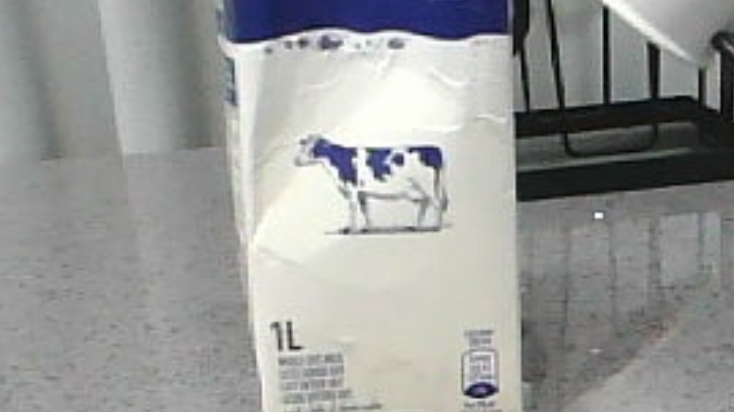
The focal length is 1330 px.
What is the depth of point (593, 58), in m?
0.740
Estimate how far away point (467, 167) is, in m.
0.347
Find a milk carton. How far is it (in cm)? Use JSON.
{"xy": [372, 83], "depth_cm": 33.8}
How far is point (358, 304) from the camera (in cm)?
35.7
